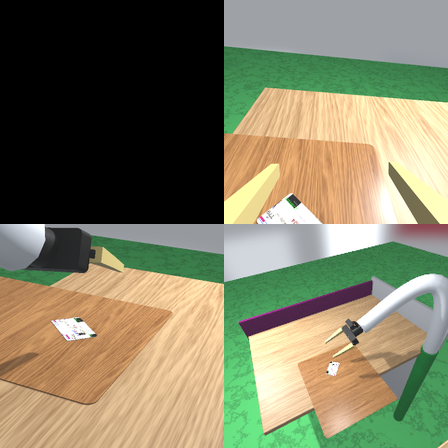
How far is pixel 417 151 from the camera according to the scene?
0.37 metres

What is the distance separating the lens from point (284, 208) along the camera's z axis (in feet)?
0.77

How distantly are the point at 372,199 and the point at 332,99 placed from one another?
0.32 metres

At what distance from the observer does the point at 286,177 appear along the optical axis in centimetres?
27.8

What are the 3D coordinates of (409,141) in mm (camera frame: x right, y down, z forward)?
(159, 65, 393)

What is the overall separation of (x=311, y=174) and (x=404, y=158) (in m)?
0.18

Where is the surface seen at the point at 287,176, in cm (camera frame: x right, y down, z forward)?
(-7.5, 10.1, 27.9)

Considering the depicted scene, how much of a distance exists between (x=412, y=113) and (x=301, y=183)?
1.196 feet

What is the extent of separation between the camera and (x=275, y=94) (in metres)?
0.51

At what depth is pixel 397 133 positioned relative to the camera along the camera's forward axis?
0.41 metres

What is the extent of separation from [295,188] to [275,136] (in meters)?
0.13

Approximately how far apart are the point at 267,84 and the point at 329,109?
8.400 feet

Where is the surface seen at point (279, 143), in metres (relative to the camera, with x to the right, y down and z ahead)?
(-0.107, 0.060, 0.339)

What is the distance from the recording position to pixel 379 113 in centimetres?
48.4

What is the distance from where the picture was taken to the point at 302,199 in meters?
0.25

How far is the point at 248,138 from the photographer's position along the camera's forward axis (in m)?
0.34

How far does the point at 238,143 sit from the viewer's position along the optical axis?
327mm
